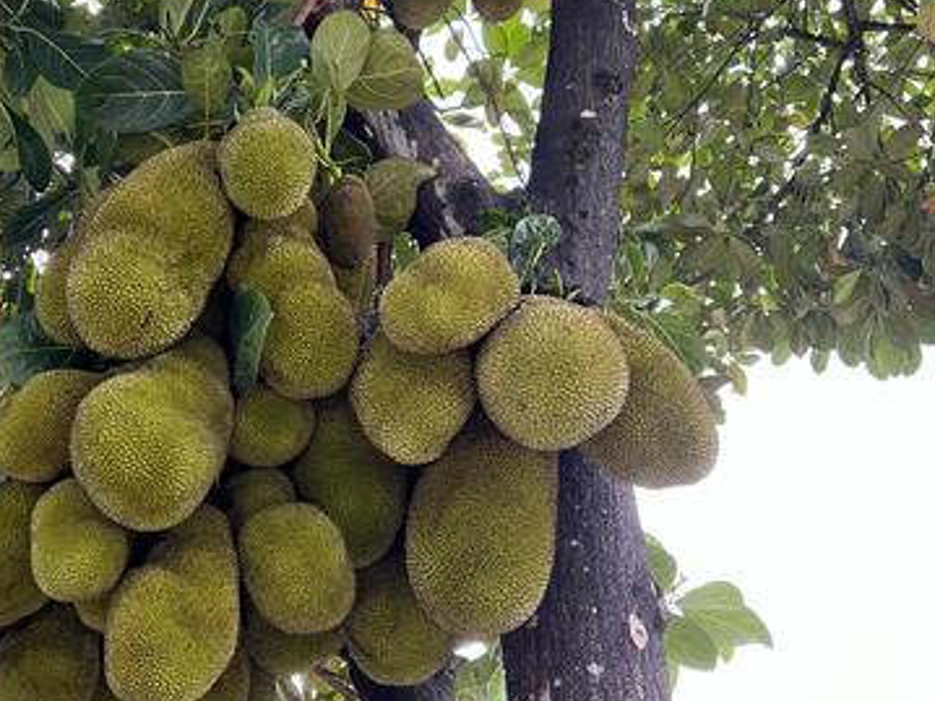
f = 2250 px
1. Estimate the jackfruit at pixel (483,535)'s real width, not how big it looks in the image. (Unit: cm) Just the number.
22
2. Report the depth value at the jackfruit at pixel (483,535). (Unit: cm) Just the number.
341
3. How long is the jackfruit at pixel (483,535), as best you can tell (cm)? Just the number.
32
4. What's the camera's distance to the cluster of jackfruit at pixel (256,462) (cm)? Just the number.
362
